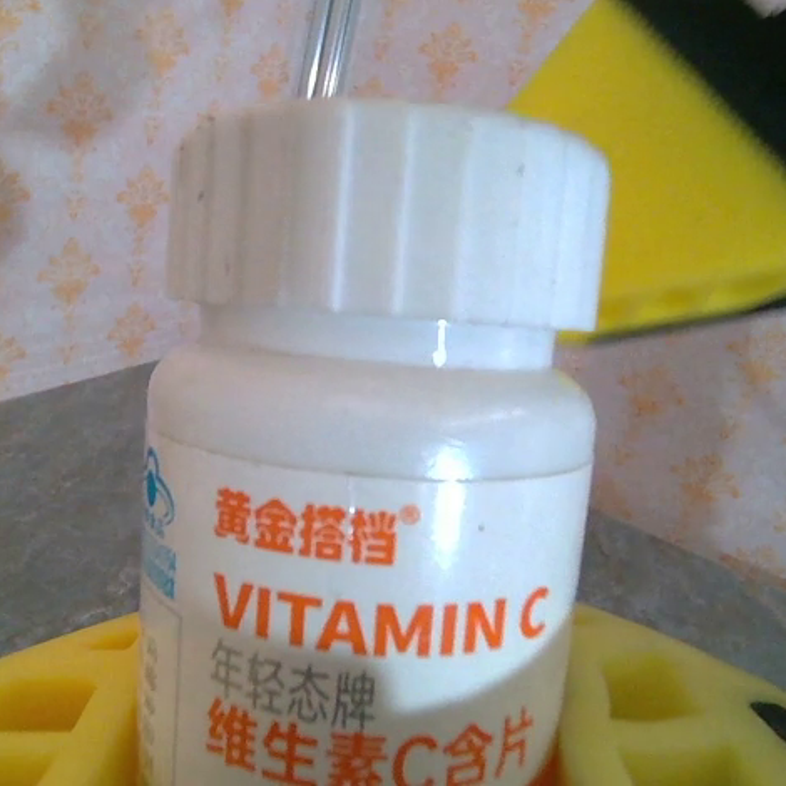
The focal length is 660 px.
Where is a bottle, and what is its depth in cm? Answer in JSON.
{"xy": [372, 442], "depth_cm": 4.7}
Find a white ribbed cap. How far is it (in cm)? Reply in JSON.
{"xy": [331, 204], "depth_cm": 4.6}
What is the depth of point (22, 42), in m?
0.432
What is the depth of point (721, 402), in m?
0.574
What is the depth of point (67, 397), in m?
0.550
